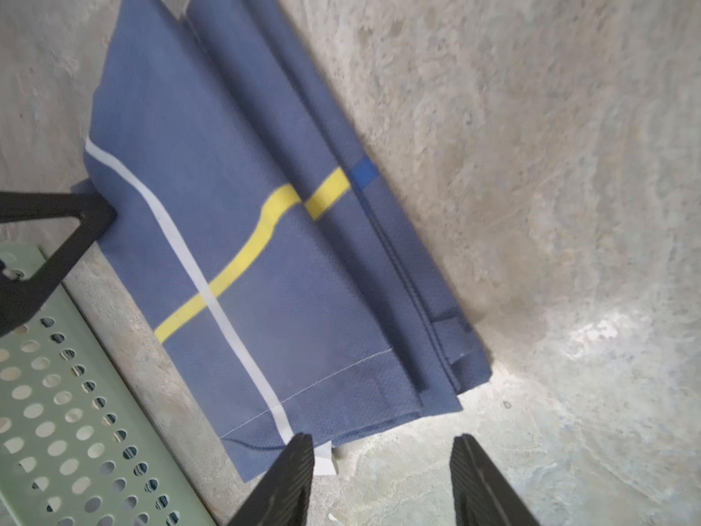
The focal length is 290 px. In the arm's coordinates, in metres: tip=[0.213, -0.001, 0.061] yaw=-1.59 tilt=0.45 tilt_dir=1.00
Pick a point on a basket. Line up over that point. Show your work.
Basket: at (76, 463)
Where the gripper would land: (424, 367)
Gap right in the picture: about -0.249 m
Gap up in the picture: about -0.108 m
Picture right, in the arm's axes = (cos(yaw), sin(yaw)) = (cos(-1.59), sin(-1.59)) = (-0.019, -1.000)
Picture up, in the arm's axes = (-sin(yaw), cos(yaw)) = (1.000, -0.019)
Move = gap right * picture right + gap up * picture up = -0.249 * (-0.019, -1.000) + (-0.108) * (1.000, -0.019) = (-0.103, 0.251) m
Target = tip + move = (0.213, -0.001) + (-0.103, 0.251) = (0.110, 0.250) m
Distance to move = sqrt((-0.103)^2 + 0.251^2) = 0.271 m
Lined up to begin with (within 0.02 m)? 0.271 >= 0.02, so no
